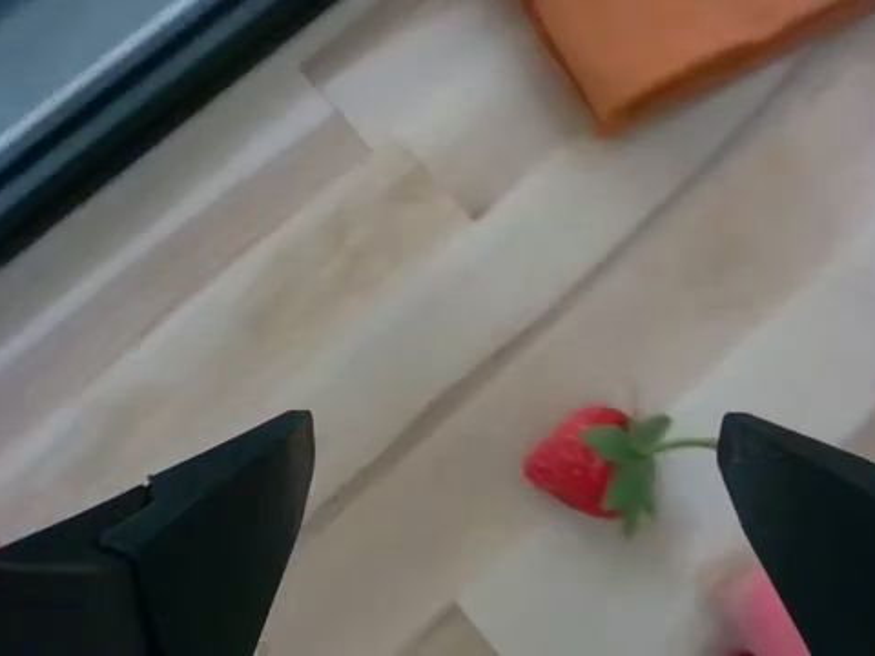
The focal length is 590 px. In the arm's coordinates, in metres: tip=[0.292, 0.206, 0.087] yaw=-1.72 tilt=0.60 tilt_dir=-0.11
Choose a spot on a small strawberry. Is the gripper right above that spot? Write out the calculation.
Small strawberry: at (587, 463)
Spot straight below the gripper: (505, 459)
Gap right in the picture ≈ 0.022 m
Gap up in the picture ≈ -0.003 m
Picture right, in the arm's axes = (cos(yaw), sin(yaw)) = (cos(-1.72), sin(-1.72)) = (-0.149, -0.989)
Picture up, in the arm's axes = (-sin(yaw), cos(yaw)) = (0.989, -0.149)
Move = gap right × picture right + gap up × picture up = 0.022 × (-0.149, -0.989) + (-0.003) × (0.989, -0.149) = (-0.006, -0.021) m
Target = tip + move = (0.292, 0.206) + (-0.006, -0.021) = (0.286, 0.185) m
Distance to move = √((-0.006)² + (-0.021)²) = 0.022 m
Lined up (within 0.02 m)? 0.022 ≥ 0.02, so no
